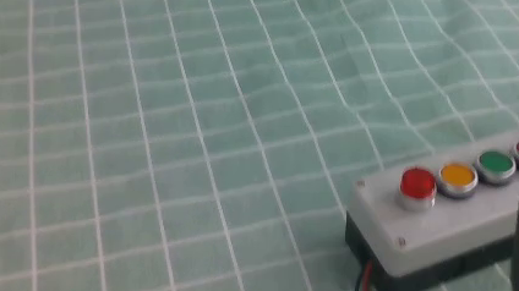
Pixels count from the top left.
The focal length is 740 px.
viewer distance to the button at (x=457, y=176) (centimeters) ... 52.3
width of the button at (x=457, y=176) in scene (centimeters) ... 2.6
